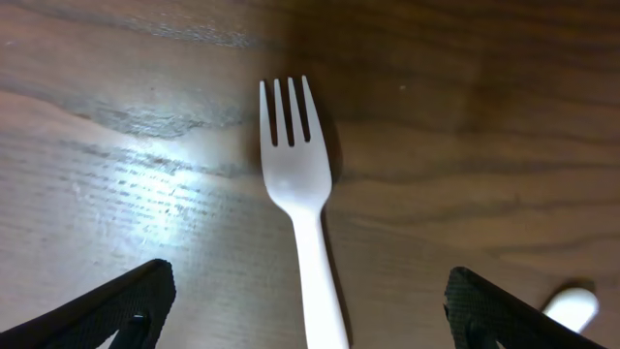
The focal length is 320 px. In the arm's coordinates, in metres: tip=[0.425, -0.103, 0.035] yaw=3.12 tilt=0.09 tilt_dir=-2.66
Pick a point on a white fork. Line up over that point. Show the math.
White fork: at (295, 165)
Where the gripper would land: (299, 216)
Offset right in the picture ≈ -0.002 m
Offset up in the picture ≈ 0.024 m
Picture right, in the arm's axes = (cos(yaw), sin(yaw)) = (cos(3.12), sin(3.12)) = (-1.000, 0.022)
Picture up, in the arm's axes = (-sin(yaw), cos(yaw)) = (-0.022, -1.000)
Move = offset right × picture right + offset up × picture up = -0.002 × (-1.000, 0.022) + 0.024 × (-0.022, -1.000) = (0.001, -0.024) m
New position = tip + move = (0.425, -0.103) + (0.001, -0.024) = (0.426, -0.127) m
Length of the move = √(0.001² + (-0.024)²) = 0.024 m
Lined up before the move (within 0.02 m)? 0.024 ≥ 0.02, so no
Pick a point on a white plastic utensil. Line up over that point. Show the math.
White plastic utensil: at (572, 309)
Where the gripper would land: (299, 216)
Offset right in the picture ≈ 0.140 m
Offset up in the picture ≈ -0.058 m
Picture right, in the arm's axes = (cos(yaw), sin(yaw)) = (cos(3.12), sin(3.12)) = (-1.000, 0.022)
Picture up, in the arm's axes = (-sin(yaw), cos(yaw)) = (-0.022, -1.000)
Move = offset right × picture right + offset up × picture up = 0.140 × (-1.000, 0.022) + (-0.058) × (-0.022, -1.000) = (-0.139, 0.061) m
New position = tip + move = (0.425, -0.103) + (-0.139, 0.061) = (0.286, -0.042) m
Length of the move = √((-0.139)² + 0.061²) = 0.152 m
Lined up before the move (within 0.02 m)? 0.152 ≥ 0.02, so no
